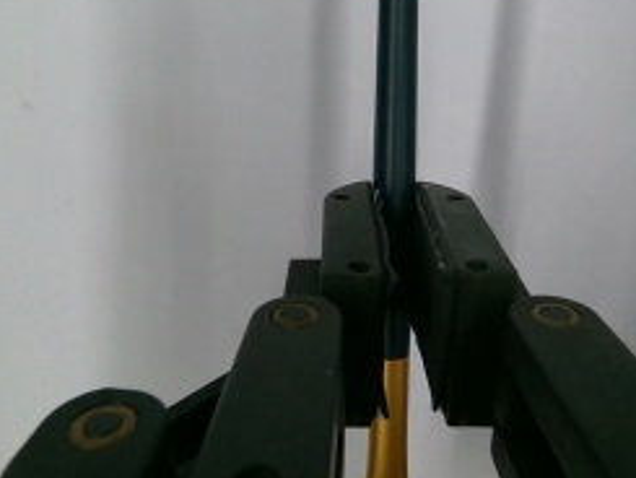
- camera distance: the surface at (388, 435) less than the surface at (198, 209)? Answer yes or no.
- yes
- As seen in the photo, which lies farther from the camera: the surface at (92, 216) or the paintbrush @ (395, 76)?
- the surface at (92, 216)
- From the camera, how far is the surface at (203, 284)? Round it.
- approximately 17 cm
- Say the depth of the surface at (294, 352). Round it.
- approximately 6 cm
- Tell me if the surface at (1, 177) is nearer to the camera than 30 cm. Answer yes or no.
- yes
- how far the paintbrush @ (395, 76) from the surface at (388, 435)
Round it.
- approximately 6 cm
- Report the depth value at the surface at (356, 128). Round it.
- approximately 15 cm
